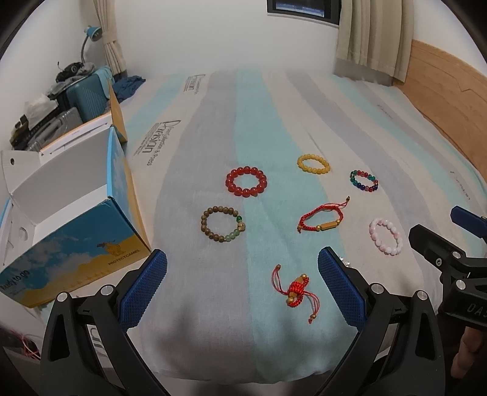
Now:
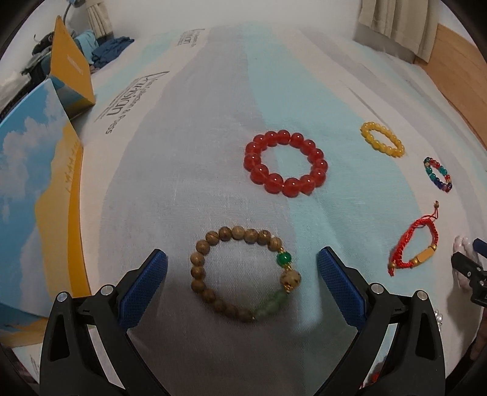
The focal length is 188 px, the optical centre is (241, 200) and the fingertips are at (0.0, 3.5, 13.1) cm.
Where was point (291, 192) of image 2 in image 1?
[246, 195]
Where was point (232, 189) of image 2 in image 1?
[219, 195]
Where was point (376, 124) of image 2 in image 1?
[311, 155]
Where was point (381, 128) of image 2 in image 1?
[315, 157]
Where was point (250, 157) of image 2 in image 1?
[228, 180]
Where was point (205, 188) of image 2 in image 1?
[207, 194]
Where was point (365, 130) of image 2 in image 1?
[299, 160]
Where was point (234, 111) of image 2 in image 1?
[224, 157]
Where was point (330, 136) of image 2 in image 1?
[274, 168]
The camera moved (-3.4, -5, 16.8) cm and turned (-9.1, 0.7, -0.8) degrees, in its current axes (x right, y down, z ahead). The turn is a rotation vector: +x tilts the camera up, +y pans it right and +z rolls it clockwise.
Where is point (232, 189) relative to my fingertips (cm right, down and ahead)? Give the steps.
In image 1: (219, 195)
Lens distortion: small
With the camera's turn undone = (219, 195) rotated by (9.1, -0.7, 0.8) degrees = (217, 164)
Disparity in y = 164 - 189 = -25 px
Pixels from centre = 164 - 200 = -36 px
Depth = (focal length * move down - pixels from centre * move ahead) / disparity = (188 * (-5) - (-36) * 16.8) / (-25) = (-940 - (-604.8)) / (-25) = -335.2 / (-25) = 13.4 cm
Right of the camera = (x - centre x) * depth / focal length = (232 - 241) * 13.4 / 188 = -0.6 cm
Down from the camera = (y - centre y) * depth / focal length = (189 - 200) * 13.4 / 188 = -0.8 cm
Offset = (right, down, depth) - fingertips = (-0.6, -0.8, 13.4) - (0.0, 3.5, 13.1) = (-0.6, -4.3, 0.3) cm
Between the fingers? no
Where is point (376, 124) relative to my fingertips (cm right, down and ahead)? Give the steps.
In image 1: (311, 155)
Lens distortion: too large to triangulate
Depth ~ 19.1 cm
Right of the camera ~ 18.3 cm
Down from the camera ~ -10.3 cm
Offset = (right, down, depth) - fingertips = (18.3, -10.3, 19.1) - (0.0, 3.5, 13.1) = (18.3, -13.8, 6.0) cm
Between the fingers? no
